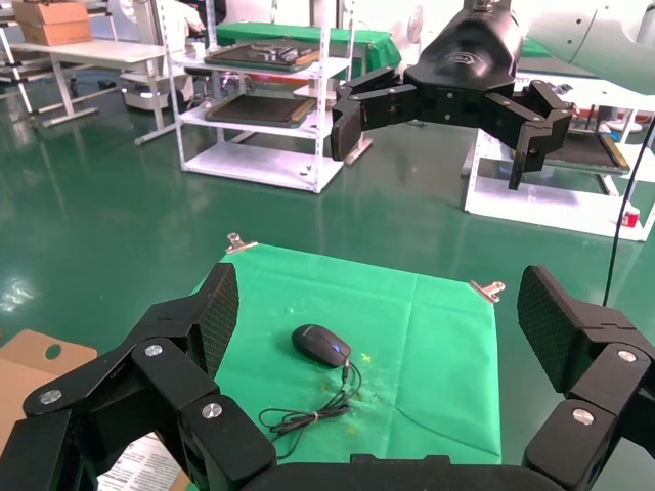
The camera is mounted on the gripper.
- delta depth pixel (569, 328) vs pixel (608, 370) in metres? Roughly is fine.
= 0.02
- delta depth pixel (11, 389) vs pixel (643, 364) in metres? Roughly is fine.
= 0.55
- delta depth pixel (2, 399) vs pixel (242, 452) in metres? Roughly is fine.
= 0.55
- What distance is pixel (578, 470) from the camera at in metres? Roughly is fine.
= 0.07
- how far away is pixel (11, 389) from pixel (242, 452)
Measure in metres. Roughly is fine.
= 0.73
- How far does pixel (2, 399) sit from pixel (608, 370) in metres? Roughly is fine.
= 0.76
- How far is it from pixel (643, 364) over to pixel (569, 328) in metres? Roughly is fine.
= 0.02
